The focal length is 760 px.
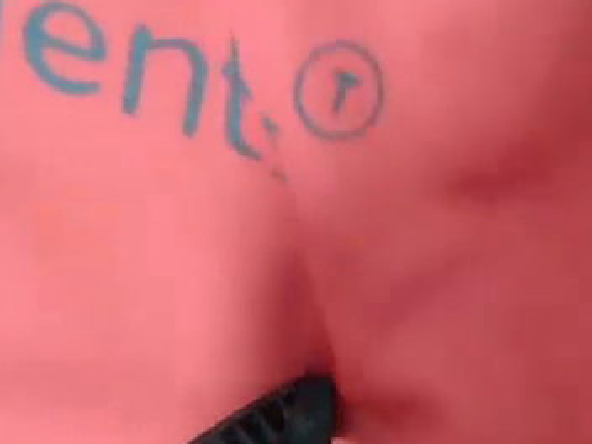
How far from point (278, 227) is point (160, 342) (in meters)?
0.027

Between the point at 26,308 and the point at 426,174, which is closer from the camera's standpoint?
the point at 426,174

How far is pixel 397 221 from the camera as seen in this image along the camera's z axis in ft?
0.360

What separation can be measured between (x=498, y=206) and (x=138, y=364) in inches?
2.48

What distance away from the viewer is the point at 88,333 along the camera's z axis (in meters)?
0.127

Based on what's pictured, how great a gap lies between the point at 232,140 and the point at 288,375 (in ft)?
0.125

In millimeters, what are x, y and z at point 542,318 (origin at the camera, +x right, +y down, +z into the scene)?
(35, 14, 105)

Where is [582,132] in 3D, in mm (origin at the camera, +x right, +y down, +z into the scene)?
(39, -13, 102)

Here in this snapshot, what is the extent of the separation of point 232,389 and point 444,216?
0.044 m

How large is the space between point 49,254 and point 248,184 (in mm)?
35

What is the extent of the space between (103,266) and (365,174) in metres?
0.046

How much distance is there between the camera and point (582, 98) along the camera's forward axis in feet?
0.333

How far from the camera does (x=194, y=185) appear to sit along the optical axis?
0.395ft

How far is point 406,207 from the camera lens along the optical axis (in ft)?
0.358

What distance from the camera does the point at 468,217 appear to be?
0.107 meters

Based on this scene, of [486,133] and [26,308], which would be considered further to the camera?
[26,308]

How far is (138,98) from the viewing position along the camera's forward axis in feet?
0.399

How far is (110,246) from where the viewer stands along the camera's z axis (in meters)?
0.125

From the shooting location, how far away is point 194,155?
12.0cm

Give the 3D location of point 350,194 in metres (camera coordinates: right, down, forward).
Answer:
(0.008, -0.004, 0.112)
